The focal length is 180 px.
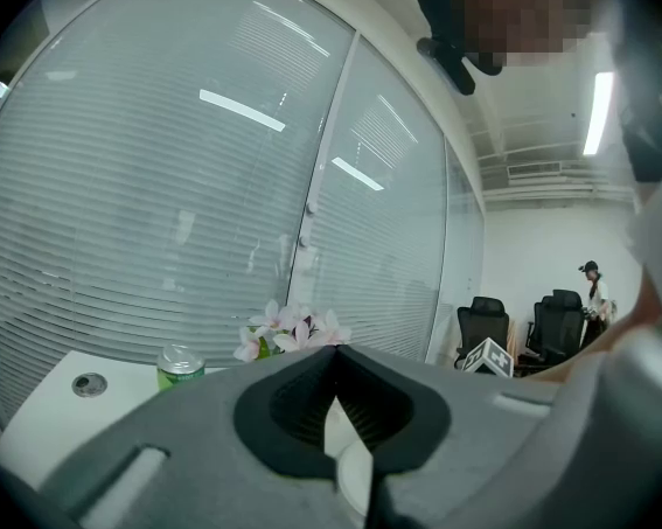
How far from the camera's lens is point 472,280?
1880 millimetres

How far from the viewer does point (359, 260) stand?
0.625 metres

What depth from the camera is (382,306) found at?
727mm

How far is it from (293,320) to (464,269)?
6.334 feet

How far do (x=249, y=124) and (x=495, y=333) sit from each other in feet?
6.837

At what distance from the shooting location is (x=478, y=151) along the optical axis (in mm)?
2079

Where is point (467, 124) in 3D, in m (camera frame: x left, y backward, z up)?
(-2.012, -1.770, 2.087)

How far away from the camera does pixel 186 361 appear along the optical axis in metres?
0.170

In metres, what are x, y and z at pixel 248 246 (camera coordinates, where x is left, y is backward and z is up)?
(0.203, -0.409, 0.042)

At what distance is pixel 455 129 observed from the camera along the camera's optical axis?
1.427 m

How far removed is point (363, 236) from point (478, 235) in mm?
2398

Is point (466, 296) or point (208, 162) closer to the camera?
point (208, 162)

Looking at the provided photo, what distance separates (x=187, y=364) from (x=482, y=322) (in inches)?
75.52

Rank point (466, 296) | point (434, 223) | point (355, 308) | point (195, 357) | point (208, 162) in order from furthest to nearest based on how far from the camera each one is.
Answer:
point (466, 296) → point (434, 223) → point (355, 308) → point (208, 162) → point (195, 357)

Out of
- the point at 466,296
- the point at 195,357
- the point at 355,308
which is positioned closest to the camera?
the point at 195,357

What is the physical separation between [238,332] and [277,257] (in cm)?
21.7

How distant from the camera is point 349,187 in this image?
0.578 meters

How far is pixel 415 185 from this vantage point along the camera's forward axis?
847 millimetres

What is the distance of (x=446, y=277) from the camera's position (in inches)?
47.32

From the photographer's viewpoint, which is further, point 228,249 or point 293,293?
point 293,293

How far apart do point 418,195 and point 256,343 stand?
1.002 meters

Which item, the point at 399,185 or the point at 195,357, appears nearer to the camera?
the point at 195,357

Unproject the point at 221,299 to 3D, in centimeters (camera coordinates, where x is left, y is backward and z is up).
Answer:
(26.0, -37.8, -8.3)
